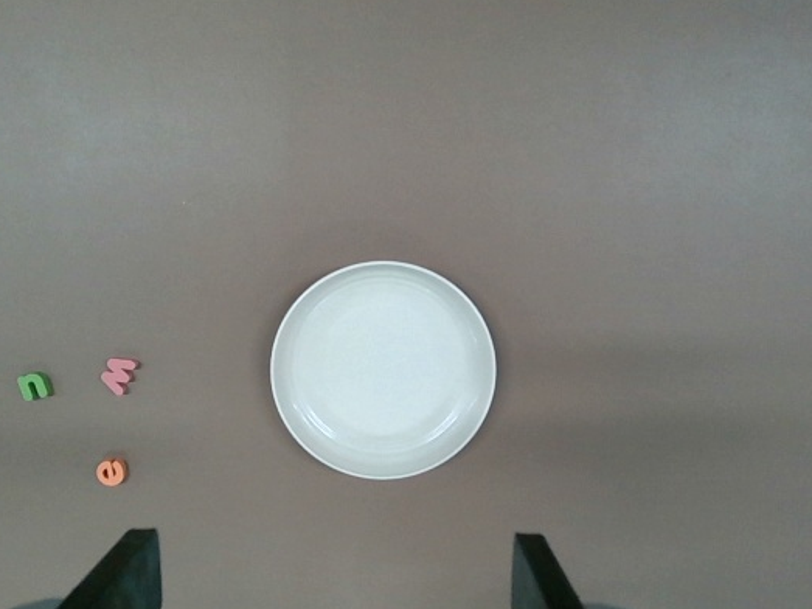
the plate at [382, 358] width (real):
7.8 in
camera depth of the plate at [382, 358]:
21.6 in
